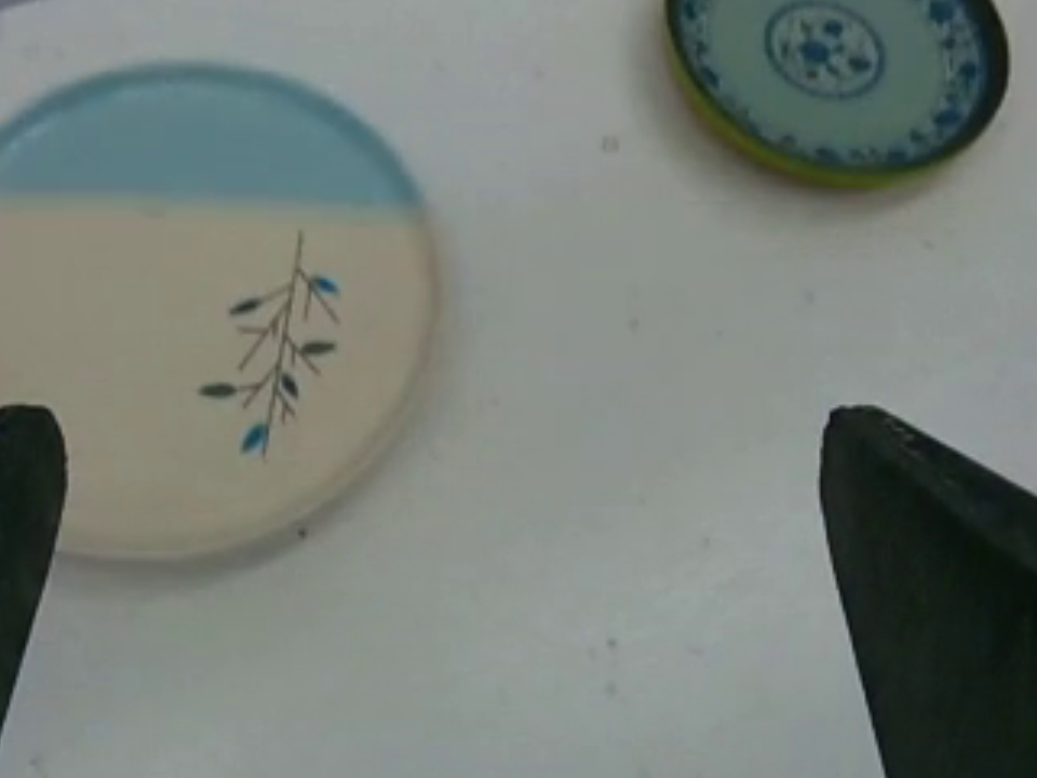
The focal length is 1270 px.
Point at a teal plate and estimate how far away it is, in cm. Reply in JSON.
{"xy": [840, 50], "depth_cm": 54.9}
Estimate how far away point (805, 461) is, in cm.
48.4
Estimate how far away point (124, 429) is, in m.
0.473
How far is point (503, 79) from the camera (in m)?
0.551
